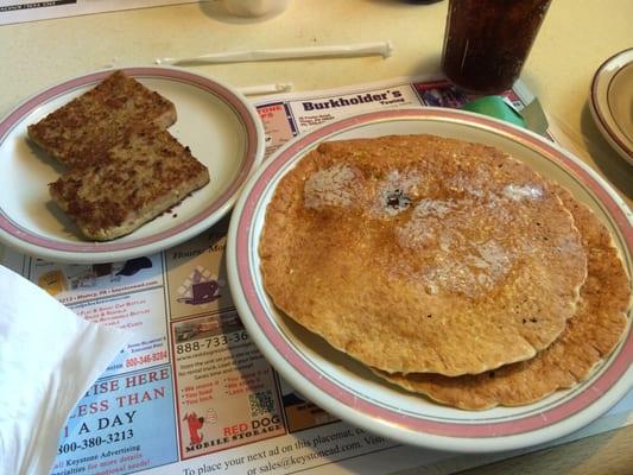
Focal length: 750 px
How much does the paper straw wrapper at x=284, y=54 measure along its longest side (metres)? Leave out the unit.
0.190
